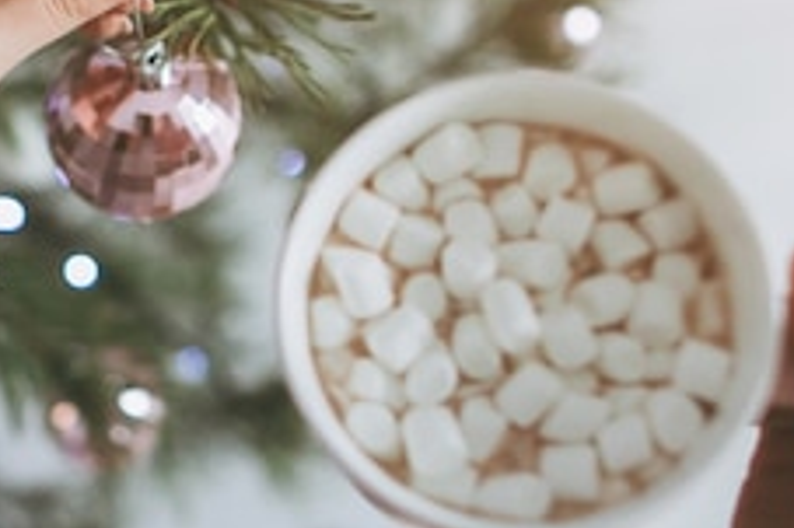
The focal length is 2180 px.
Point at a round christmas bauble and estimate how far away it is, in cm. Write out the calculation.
Pixel: (145, 127)
Edges: (50, 120), (236, 138)
Span in pixels = sqrt((236 - 50)**2 + (138 - 120)**2) = 187 px
Real span ~ 4.5 cm
Depth = focal length * real span / span in pixels = 2180 * 4.5 / 187 = 52.5 cm
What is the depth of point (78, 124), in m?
0.529
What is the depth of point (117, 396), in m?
0.681
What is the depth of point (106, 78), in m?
0.524
